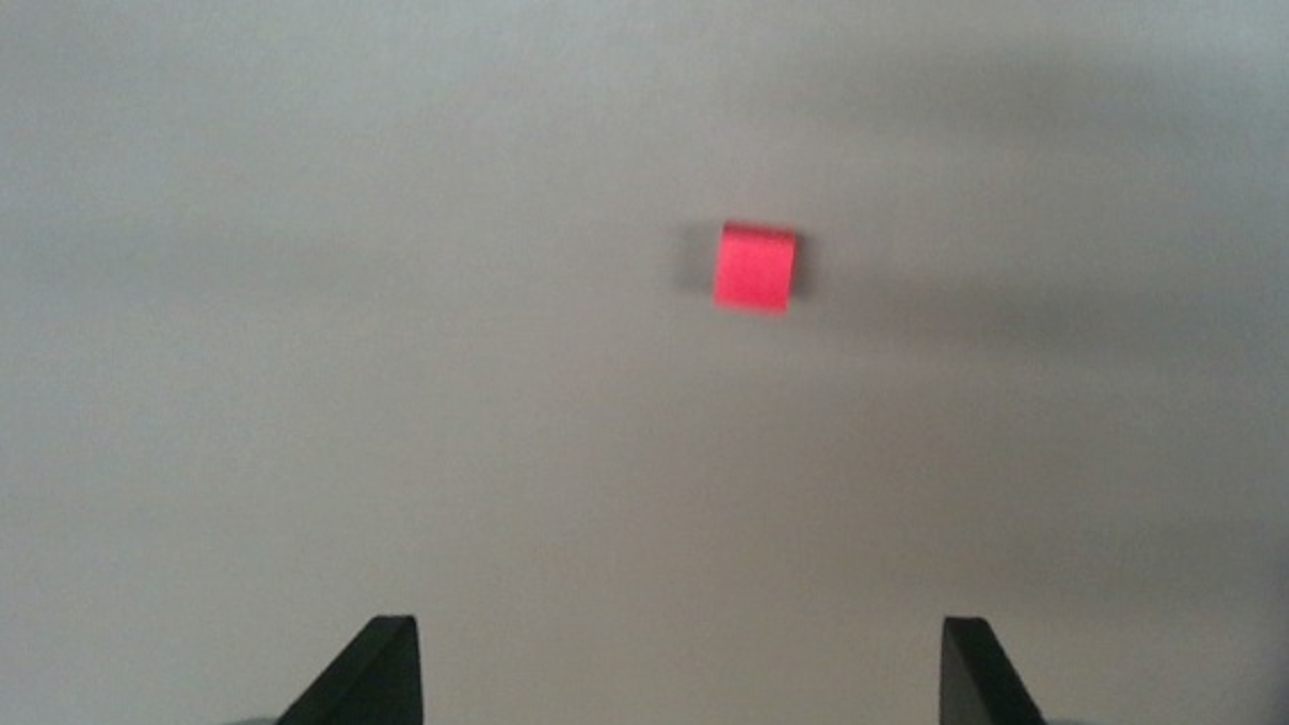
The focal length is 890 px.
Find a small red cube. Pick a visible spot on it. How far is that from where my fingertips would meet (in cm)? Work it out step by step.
Where the fingertips would meet: at (682, 674), depth ≈ 16.4 cm
Small red cube: at (755, 261), depth ≈ 41.8 cm
Ahead = object depth - fingertip depth = 41.8 - 16.4 = 25.4 cm
Right of the fingertips ≈ 1.8 cm
Down from the fingertips ≈ -9.9 cm
Distance = sqrt(ahead^2 + right^2 + down^2) = sqrt(25.4^2 + 1.8^2 + (-9.9)^2) = 27.3 cm
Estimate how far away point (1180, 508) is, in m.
0.48
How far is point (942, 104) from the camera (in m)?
0.42
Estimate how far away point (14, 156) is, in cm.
45.9
